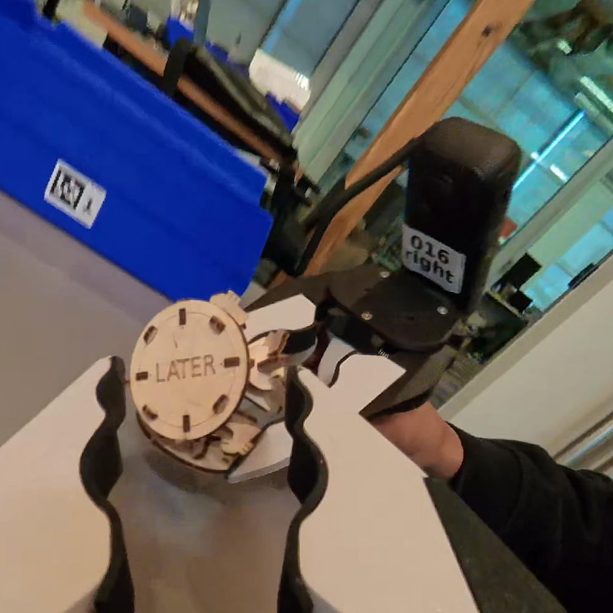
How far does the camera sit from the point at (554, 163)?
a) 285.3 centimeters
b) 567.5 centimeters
b)

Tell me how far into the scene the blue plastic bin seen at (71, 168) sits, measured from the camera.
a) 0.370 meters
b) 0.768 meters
a)

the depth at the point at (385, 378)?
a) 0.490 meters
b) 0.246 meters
b)

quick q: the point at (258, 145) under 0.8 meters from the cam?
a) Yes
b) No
b)

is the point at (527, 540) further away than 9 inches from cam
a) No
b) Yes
b)

